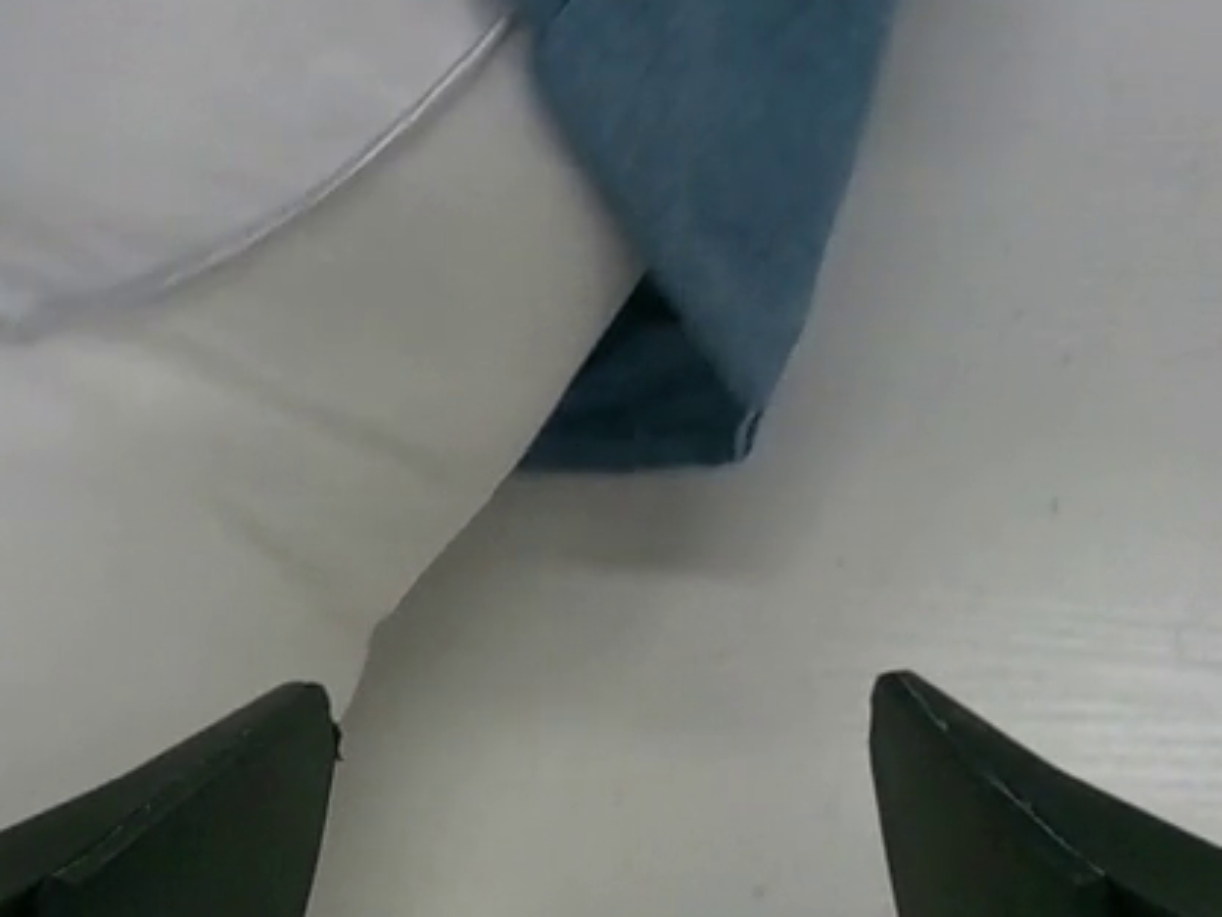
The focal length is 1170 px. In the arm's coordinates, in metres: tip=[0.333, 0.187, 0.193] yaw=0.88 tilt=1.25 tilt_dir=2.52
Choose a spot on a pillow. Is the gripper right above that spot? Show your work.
Pillow: at (77, 280)
Where the gripper would land: (766, 851)
Error right in the picture ≈ -0.075 m
Error up in the picture ≈ 0.064 m
Picture right, in the arm's axes = (cos(yaw), sin(yaw)) = (cos(0.88), sin(0.88)) = (0.637, 0.771)
Picture up, in the arm's axes = (-sin(yaw), cos(yaw)) = (-0.771, 0.637)
Move = error right × picture right + error up × picture up = -0.075 × (0.637, 0.771) + 0.064 × (-0.771, 0.637) = (-0.097, -0.017) m
New position = tip + move = (0.333, 0.187) + (-0.097, -0.017) = (0.236, 0.170) m
Length of the move = √((-0.097)² + (-0.017)²) = 0.098 m
Lined up (within 0.02 m)? 0.098 ≥ 0.02, so no
